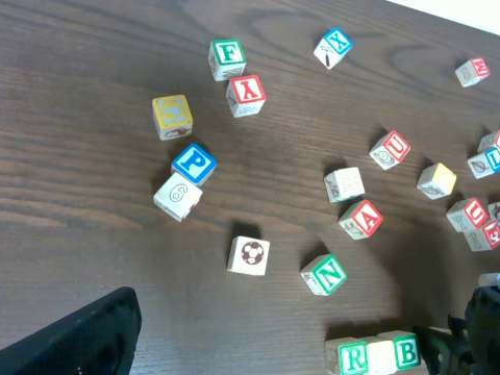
- the yellow block seen at <171, 110> L/R of the gripper: Left.
- the yellow block seen at <171, 110> forward distance from tips along the approach axis: 24.0 cm.
- gripper tip distance to the pale block seen at <250, 249>: 21.5 cm.
